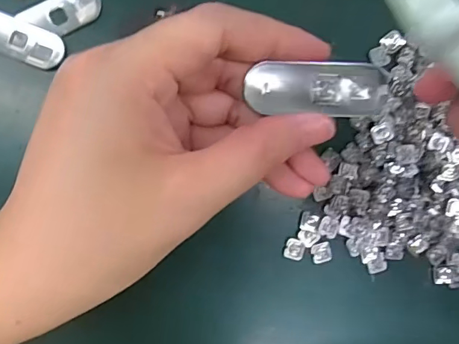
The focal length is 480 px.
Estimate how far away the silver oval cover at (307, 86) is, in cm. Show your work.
Edge pixels: (243, 87), (388, 89)
Real size ≈ 5.1 cm
Apparent size = √((388 − 243)² + (89 − 87)²) = 145 px
Distance = focal length × real size ÷ apparent size = 480 × 5.1 ÷ 145 = 16.9 cm
